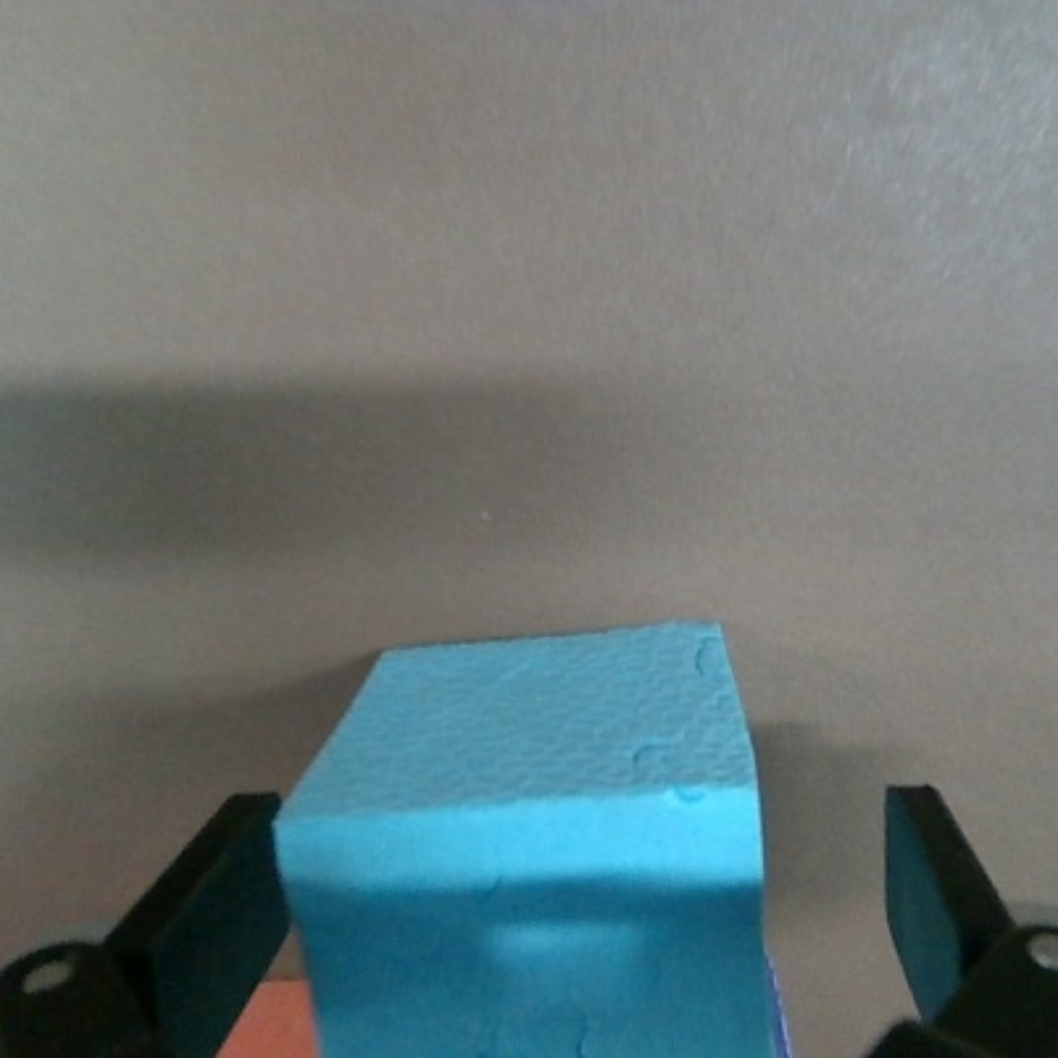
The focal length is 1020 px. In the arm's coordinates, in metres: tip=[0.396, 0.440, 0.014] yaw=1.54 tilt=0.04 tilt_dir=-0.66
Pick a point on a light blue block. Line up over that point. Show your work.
Light blue block: at (532, 848)
Going straight down, the gripper lands at: (588, 801)
Offset right in the picture ≈ -0.003 m
Offset up in the picture ≈ 0.017 m (measured in the arm's xy plane; from this camera angle, the point appears below the landing spot)
Picture right, in the arm's axes = (cos(yaw), sin(yaw)) = (cos(1.54), sin(1.54)) = (0.031, 1.000)
Picture up, in the arm's axes = (-sin(yaw), cos(yaw)) = (-1.000, 0.031)
Move = offset right · picture right + offset up · picture up = -0.003 · (0.031, 1.000) + 0.017 · (-1.000, 0.031) = (-0.017, -0.002) m
Target = tip + move = (0.396, 0.440) + (-0.017, -0.002) = (0.379, 0.438) m
Distance to move = √((-0.017)² + (-0.002)²) = 0.017 m
Lined up before moving (within 0.02 m)? 0.017 < 0.02, so yes
